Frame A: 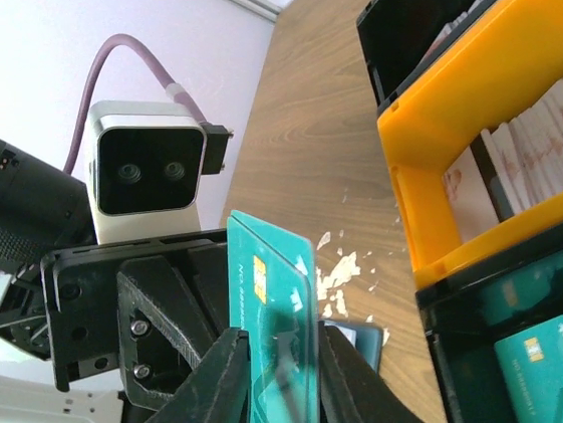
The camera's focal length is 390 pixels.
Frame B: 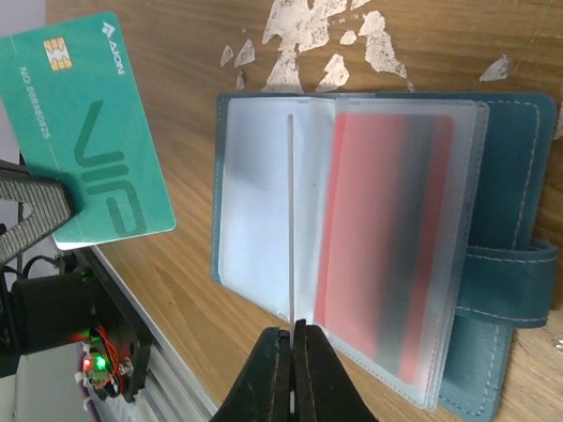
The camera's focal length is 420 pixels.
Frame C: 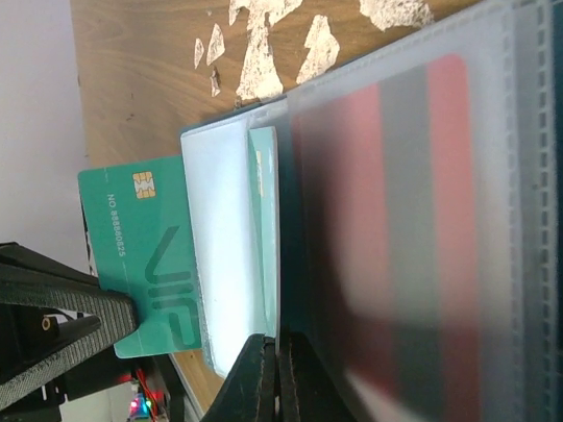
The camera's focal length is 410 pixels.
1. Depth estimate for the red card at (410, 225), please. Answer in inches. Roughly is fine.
Close to 3 in.
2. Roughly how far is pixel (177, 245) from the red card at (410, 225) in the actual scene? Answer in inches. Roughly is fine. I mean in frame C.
Best guess: 5 in.
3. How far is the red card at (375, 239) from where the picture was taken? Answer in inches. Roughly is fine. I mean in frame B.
The depth is 6 in.
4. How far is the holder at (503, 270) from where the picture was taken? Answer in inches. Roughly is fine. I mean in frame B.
Its depth is about 4 in.
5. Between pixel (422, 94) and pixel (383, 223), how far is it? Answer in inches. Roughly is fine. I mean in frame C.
1 in or so.
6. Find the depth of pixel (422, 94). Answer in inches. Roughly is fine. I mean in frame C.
Roughly 3 in.
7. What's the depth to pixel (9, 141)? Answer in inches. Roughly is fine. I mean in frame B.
Depth: 22 in.
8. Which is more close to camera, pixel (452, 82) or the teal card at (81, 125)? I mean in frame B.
I'd say pixel (452, 82).
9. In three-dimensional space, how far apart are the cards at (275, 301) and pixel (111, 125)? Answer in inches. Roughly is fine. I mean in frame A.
Roughly 4 in.
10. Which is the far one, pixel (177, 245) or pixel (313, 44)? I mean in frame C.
Pixel (177, 245) lies farther out.
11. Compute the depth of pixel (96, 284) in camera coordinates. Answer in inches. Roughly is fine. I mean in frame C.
Around 7 in.
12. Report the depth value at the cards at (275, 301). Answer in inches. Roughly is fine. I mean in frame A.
4 in or so.
